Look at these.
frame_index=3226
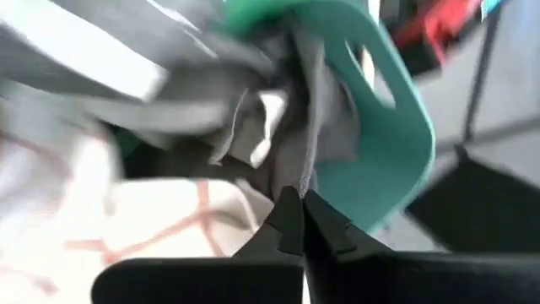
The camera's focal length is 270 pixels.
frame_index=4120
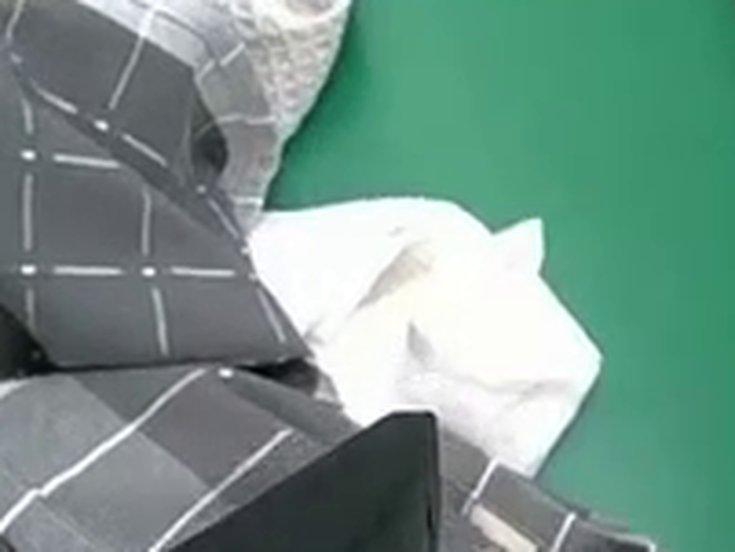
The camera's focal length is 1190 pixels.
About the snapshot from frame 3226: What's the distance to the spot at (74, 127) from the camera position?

15.4cm

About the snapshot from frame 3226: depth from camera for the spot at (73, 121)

15.4cm

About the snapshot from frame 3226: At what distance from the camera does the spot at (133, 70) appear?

12.9cm

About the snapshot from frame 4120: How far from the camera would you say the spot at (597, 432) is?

40.3cm

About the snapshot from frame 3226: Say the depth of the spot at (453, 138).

159.0cm

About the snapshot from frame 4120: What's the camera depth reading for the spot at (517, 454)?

38.6cm

